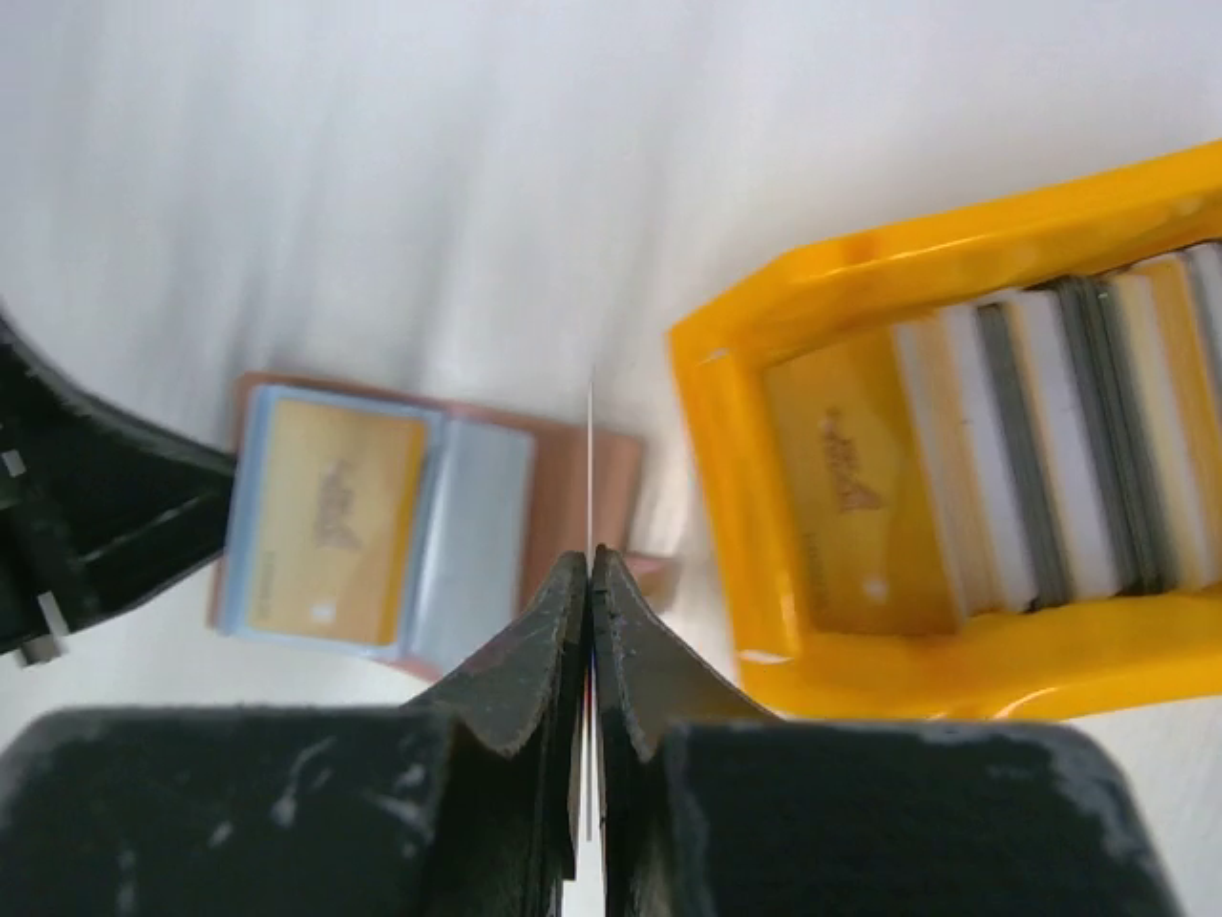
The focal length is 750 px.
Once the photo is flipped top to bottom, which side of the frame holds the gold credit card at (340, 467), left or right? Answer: left
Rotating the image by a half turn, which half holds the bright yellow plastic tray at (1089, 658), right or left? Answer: left
